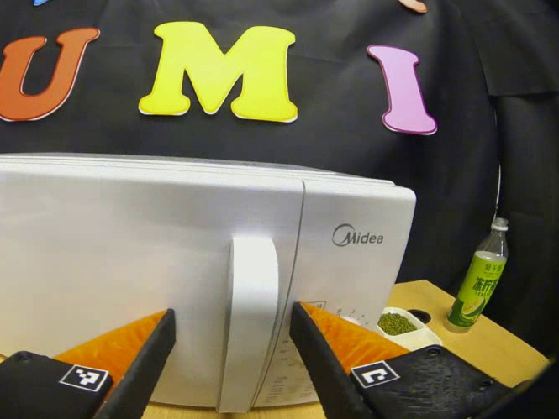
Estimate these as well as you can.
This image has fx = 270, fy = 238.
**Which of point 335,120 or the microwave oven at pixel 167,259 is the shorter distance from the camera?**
the microwave oven at pixel 167,259

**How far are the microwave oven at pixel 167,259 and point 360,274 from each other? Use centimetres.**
10.1 centimetres

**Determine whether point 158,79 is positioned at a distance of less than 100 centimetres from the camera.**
yes

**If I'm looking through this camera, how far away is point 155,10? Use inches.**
16.6 inches

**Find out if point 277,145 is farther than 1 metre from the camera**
no

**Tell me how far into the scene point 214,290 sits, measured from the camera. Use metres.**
0.125 metres

